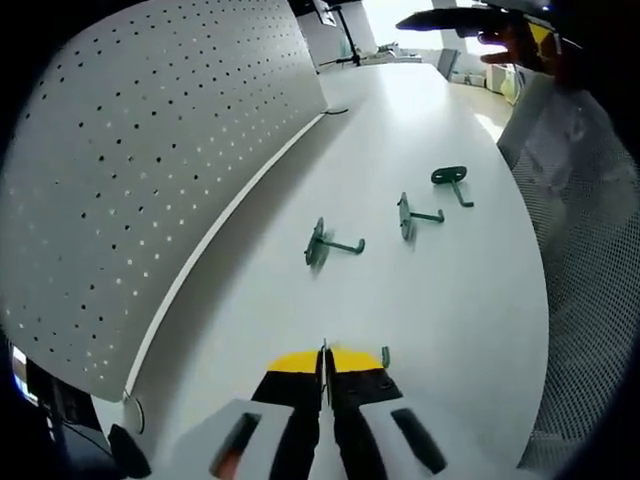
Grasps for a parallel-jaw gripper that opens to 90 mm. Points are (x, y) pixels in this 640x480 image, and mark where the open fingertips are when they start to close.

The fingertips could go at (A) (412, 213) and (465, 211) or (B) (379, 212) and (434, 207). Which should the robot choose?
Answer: B

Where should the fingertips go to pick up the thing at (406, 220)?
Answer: [[387, 220], [416, 206]]

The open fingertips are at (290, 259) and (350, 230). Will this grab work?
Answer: Yes

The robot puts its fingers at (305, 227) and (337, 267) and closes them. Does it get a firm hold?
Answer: Yes

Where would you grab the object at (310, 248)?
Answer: [[283, 264], [356, 226]]

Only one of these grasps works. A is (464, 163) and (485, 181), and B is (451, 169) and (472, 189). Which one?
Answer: B

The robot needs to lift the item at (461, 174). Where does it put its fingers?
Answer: [[431, 169], [465, 194]]

